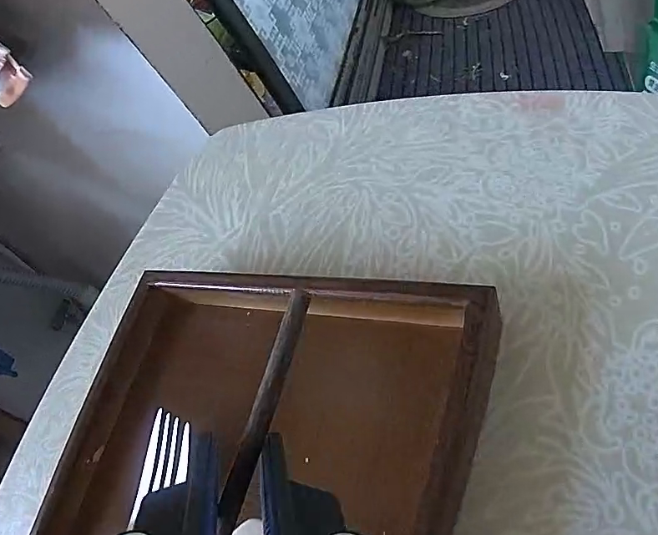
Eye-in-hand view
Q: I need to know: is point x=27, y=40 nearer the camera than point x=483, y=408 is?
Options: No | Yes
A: No
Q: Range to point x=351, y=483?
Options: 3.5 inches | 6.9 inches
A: 6.9 inches
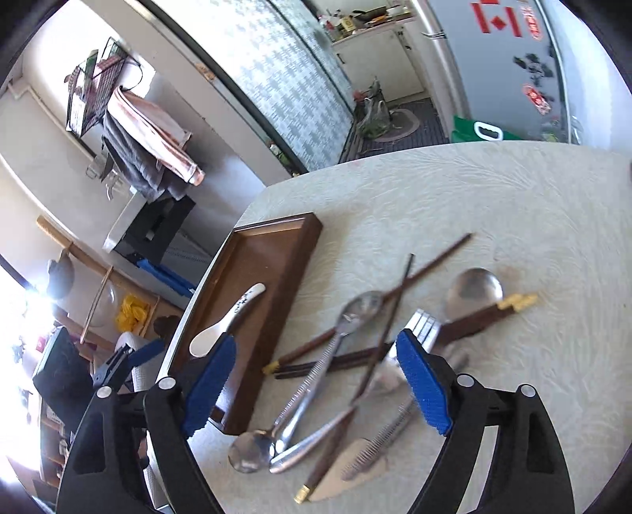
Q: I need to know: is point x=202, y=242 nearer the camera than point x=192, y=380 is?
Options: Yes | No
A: No
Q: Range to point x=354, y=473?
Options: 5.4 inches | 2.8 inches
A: 5.4 inches
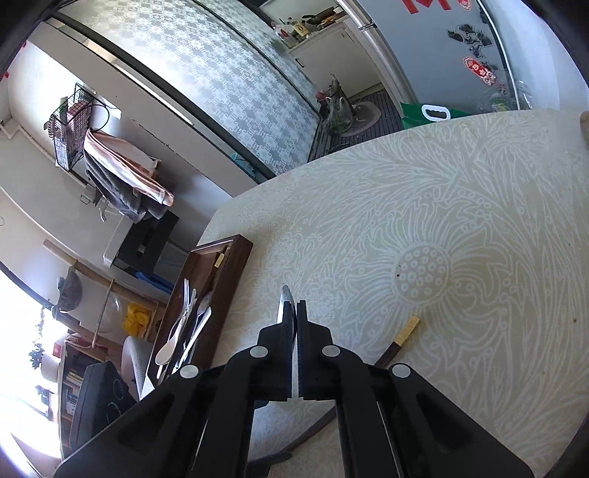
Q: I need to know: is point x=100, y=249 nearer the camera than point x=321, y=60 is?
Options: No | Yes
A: Yes
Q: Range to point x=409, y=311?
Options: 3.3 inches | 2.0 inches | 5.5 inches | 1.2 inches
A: 5.5 inches
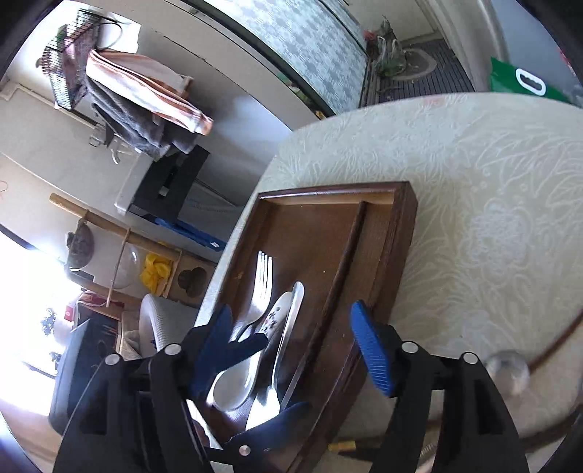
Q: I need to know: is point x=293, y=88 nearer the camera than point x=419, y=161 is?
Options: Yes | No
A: No
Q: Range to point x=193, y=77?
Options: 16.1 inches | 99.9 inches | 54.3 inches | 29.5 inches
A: 16.1 inches
